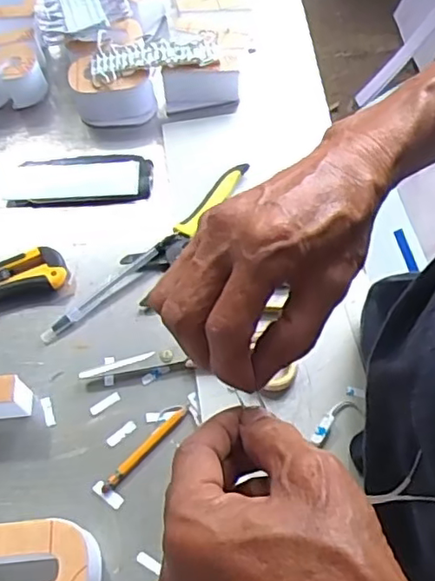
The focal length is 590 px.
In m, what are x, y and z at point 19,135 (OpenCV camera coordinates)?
(-0.214, -0.168, 0.641)

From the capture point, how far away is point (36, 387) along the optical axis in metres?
0.51

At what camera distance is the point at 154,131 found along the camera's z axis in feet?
2.15

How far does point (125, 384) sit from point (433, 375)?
28.2 centimetres

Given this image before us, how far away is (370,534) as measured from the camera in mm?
214

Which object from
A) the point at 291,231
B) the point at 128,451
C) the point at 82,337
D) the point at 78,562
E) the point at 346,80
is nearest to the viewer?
the point at 291,231

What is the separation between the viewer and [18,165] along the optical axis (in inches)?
24.07

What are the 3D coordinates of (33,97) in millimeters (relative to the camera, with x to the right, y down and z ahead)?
(-203, -213, 652)

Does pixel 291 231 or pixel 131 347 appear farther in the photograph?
pixel 131 347

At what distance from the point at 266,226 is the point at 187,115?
43.1 cm

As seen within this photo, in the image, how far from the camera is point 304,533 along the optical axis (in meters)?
0.21

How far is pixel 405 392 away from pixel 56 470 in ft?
0.95

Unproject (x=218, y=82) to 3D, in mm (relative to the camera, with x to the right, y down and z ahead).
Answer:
(1, -222, 628)

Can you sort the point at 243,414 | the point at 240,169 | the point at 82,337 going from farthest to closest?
the point at 240,169
the point at 82,337
the point at 243,414

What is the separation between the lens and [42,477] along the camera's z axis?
0.47 metres

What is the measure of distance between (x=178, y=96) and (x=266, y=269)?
1.431 ft

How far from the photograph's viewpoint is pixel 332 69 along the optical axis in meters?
1.73

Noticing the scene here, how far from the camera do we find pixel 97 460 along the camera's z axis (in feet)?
1.56

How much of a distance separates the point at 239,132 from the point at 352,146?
0.39 m

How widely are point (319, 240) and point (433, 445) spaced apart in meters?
0.12

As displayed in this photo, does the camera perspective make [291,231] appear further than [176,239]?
No

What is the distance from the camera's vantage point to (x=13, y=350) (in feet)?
1.73

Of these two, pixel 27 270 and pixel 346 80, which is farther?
pixel 346 80
